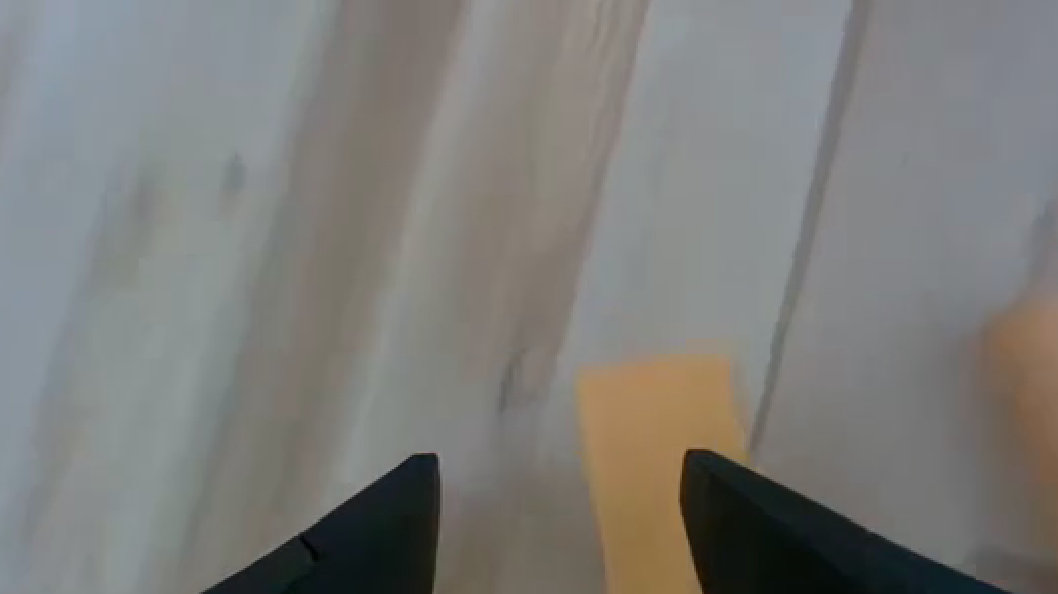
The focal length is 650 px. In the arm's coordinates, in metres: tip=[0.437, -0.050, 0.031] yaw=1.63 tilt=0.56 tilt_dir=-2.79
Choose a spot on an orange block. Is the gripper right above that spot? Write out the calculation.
Orange block: pixel (656, 512)
Where the gripper would land: (574, 485)
Offset right in the image ≈ 0.017 m
Offset up in the image ≈ -0.006 m
Image right, in the arm's axes = (cos(yaw), sin(yaw)) = (cos(1.63), sin(1.63)) = (-0.059, 0.998)
Image up, in the arm's axes = (-sin(yaw), cos(yaw)) = (-0.998, -0.059)
Move = offset right × image right + offset up × image up = 0.017 × (-0.059, 0.998) + (-0.006) × (-0.998, -0.059) = (0.005, 0.017) m
New position = tip + move = (0.437, -0.050) + (0.005, 0.017) = (0.442, -0.033) m
Distance to move = √(0.005² + 0.017²) = 0.018 m
Lined up (within 0.02 m)? 0.018 < 0.02, so yes
